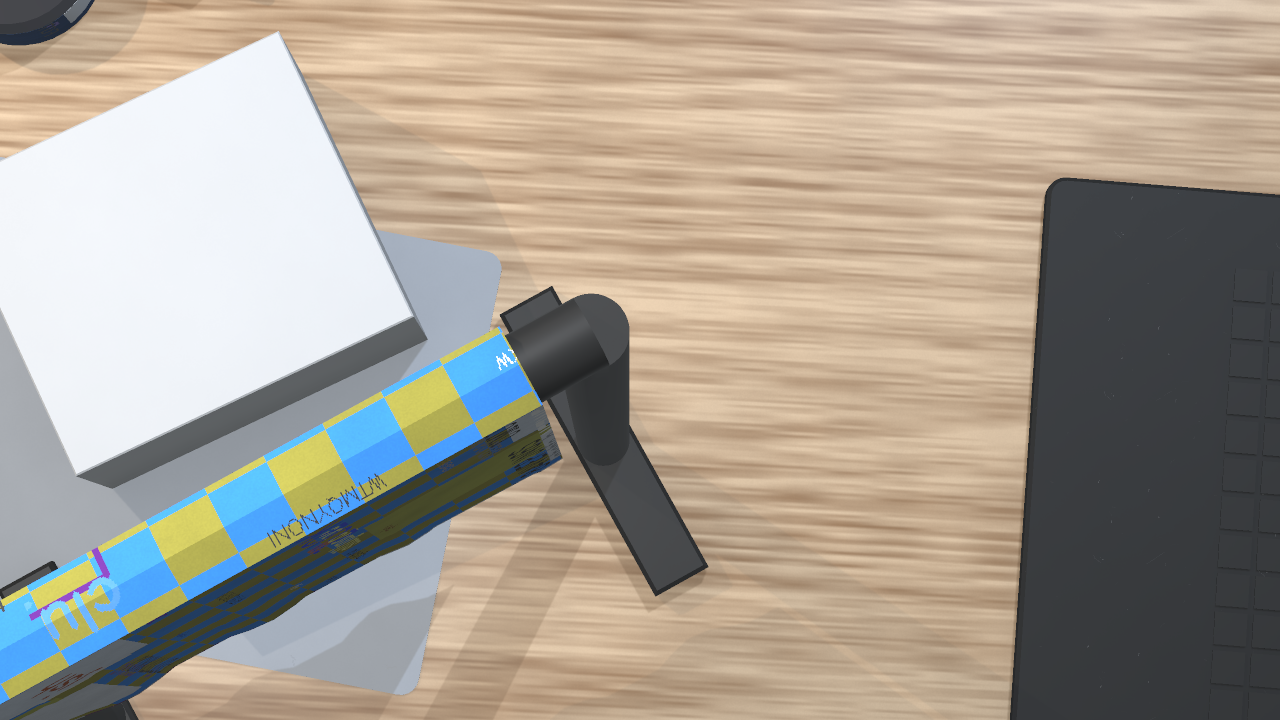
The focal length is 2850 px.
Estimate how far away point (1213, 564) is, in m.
1.405
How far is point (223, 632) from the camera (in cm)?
108.6
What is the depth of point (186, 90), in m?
1.343
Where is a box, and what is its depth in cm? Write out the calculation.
Position in the image: (192, 265)
Opposite edges: (15, 343), (353, 184)
Span in pixels = √((353 − 15)² + (343 − 184)²) = 374 px
Physical span ≈ 17.4 cm
Depth = focal length × physical span ÷ span in pixels = 2850 × 17.4 ÷ 374 = 132.6 cm
